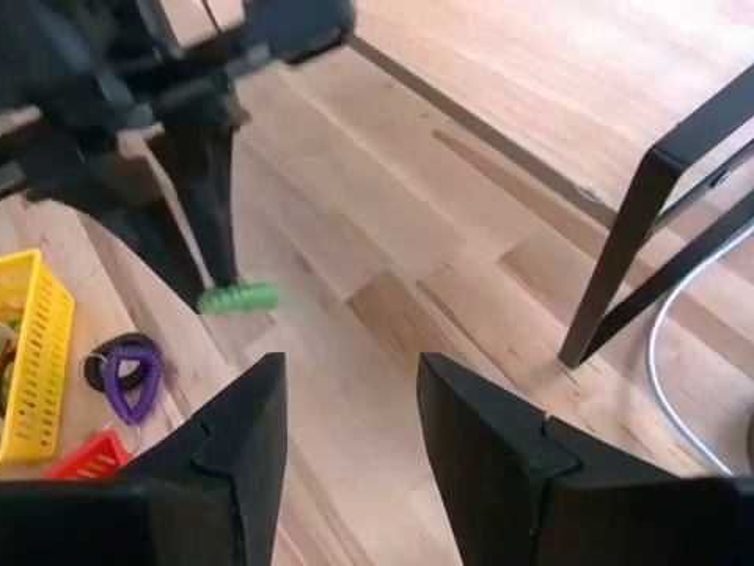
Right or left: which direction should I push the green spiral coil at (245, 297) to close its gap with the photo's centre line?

Right.

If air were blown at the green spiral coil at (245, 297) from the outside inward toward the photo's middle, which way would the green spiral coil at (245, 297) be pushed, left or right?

Right.

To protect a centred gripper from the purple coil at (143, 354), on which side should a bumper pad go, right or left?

Left.

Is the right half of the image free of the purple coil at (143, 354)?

Yes.

